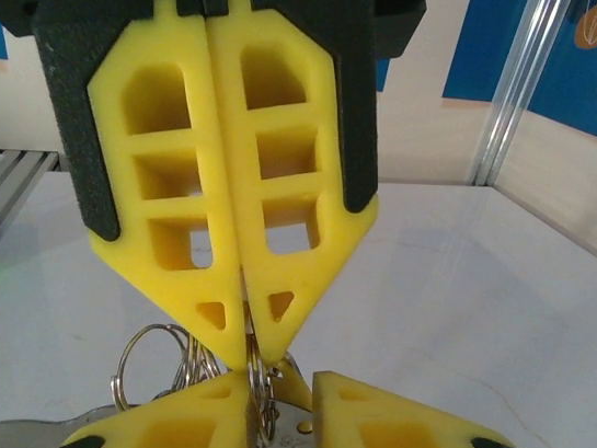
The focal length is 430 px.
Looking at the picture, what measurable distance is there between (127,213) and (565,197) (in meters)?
0.735

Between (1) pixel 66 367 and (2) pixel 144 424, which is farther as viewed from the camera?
(1) pixel 66 367

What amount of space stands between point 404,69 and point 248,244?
2.259 feet

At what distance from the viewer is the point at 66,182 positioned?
0.541 meters

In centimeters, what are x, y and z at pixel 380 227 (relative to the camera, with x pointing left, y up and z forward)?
(-10.6, -0.4, 56.2)

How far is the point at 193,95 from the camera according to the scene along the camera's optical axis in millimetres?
68

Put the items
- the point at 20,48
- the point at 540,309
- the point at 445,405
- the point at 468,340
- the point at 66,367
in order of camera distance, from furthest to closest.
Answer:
the point at 20,48 → the point at 540,309 → the point at 468,340 → the point at 445,405 → the point at 66,367

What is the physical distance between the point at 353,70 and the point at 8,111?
0.671 metres

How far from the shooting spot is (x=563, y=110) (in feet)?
2.219

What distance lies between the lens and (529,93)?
73.6cm

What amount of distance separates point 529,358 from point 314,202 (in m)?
0.378

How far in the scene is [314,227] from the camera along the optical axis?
0.082 m

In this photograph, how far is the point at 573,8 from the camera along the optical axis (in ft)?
2.189

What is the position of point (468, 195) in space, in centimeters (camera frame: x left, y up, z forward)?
(-27.6, 4.6, 71.3)

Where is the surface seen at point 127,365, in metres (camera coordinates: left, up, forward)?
(0.123, -0.102, 0.301)

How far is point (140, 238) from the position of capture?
7.4 centimetres

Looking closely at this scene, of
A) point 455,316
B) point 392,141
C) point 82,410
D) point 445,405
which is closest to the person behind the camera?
point 82,410

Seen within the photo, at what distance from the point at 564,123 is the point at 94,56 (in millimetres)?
759

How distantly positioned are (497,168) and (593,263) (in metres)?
0.285

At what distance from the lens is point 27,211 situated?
1.524 feet

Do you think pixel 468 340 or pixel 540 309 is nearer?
pixel 468 340

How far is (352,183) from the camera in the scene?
2.95 inches

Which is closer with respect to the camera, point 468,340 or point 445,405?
point 445,405
